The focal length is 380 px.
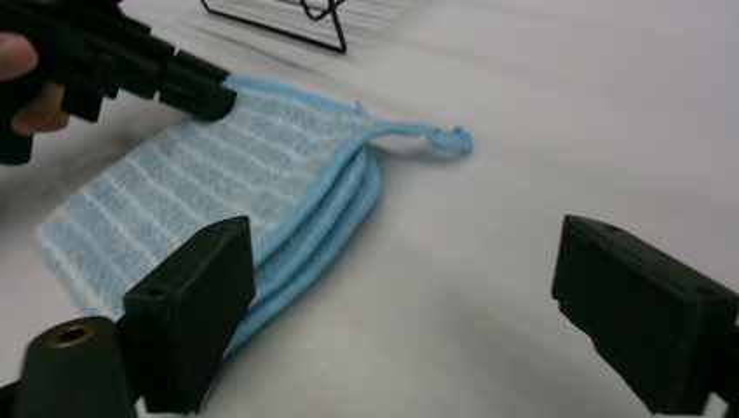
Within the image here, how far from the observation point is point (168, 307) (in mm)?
62

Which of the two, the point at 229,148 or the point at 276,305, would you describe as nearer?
the point at 276,305

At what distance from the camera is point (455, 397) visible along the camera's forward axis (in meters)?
0.130

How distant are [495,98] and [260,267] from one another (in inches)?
6.18

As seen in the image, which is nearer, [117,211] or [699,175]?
[699,175]

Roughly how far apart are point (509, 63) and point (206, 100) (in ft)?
0.600

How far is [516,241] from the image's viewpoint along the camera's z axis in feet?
0.524

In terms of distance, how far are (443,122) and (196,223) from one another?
0.140m

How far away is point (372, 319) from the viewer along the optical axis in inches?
6.02

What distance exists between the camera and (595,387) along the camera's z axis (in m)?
0.123

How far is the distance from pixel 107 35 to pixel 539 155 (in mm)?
252

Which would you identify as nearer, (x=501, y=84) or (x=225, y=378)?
(x=225, y=378)

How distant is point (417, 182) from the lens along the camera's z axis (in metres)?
0.191

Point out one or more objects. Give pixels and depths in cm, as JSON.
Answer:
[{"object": "cloth", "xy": [218, 192], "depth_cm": 19.1}]

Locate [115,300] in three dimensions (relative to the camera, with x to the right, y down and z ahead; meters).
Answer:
(-0.118, 0.043, 0.175)

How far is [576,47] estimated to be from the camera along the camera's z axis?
0.226 m

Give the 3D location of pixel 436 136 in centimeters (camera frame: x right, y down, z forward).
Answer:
(3.5, -3.7, 19.3)

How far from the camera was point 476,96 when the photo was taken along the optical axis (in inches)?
8.61
